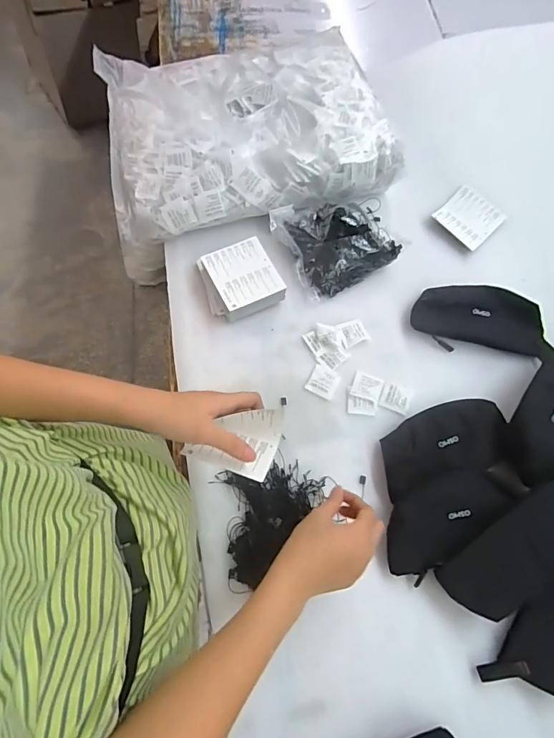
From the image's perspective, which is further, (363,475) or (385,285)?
(385,285)

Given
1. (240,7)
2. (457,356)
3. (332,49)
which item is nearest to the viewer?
(457,356)

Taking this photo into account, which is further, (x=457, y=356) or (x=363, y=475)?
(x=457, y=356)

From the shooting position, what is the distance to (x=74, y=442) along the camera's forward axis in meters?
0.397

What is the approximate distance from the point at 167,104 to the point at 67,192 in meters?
1.404

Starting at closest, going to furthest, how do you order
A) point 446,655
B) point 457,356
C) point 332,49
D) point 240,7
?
1. point 446,655
2. point 457,356
3. point 332,49
4. point 240,7

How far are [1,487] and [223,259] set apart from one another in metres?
0.471

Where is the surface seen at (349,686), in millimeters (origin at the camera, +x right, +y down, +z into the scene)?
(79, 346, 466)

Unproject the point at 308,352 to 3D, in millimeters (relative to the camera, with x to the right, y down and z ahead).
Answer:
(46, -23, 618)

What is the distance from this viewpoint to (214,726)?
0.306m

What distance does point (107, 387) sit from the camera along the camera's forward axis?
0.376 metres

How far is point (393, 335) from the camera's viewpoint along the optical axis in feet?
2.091

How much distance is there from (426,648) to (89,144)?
6.664ft

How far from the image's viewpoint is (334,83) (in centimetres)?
70.4

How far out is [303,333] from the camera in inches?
24.73

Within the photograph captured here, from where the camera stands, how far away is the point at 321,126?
66.9 centimetres

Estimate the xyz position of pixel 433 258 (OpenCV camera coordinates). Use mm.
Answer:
(257, -182, 702)

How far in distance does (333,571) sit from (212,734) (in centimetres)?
16.1

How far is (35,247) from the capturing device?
5.317 ft

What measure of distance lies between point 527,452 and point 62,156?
2.050 m

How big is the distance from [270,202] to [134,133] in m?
0.244

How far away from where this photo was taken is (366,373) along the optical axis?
0.608m

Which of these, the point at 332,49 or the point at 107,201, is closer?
the point at 332,49
